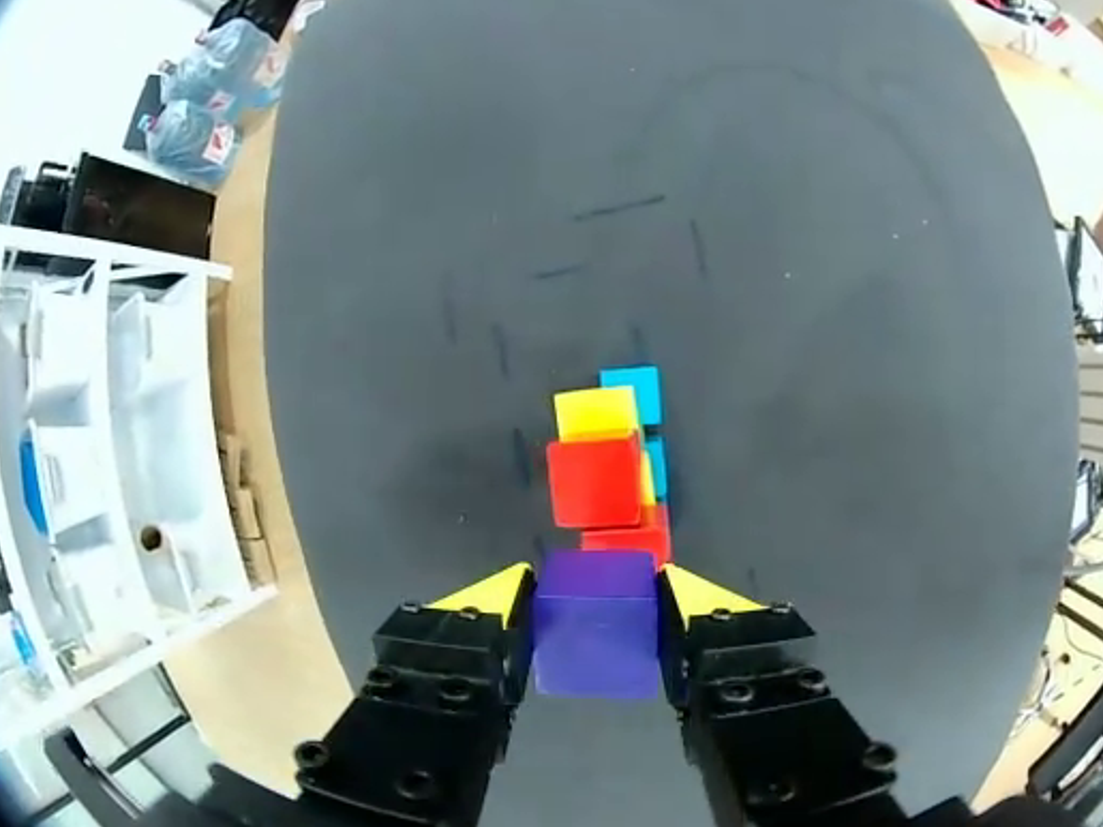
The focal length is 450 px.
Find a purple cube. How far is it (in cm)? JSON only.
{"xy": [594, 594], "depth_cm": 9.5}
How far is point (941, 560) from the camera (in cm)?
24.0
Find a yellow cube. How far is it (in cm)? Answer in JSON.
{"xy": [602, 412], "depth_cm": 18.0}
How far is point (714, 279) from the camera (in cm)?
25.6
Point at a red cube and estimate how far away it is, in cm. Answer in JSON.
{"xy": [594, 474], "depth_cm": 15.0}
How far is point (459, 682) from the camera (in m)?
0.06
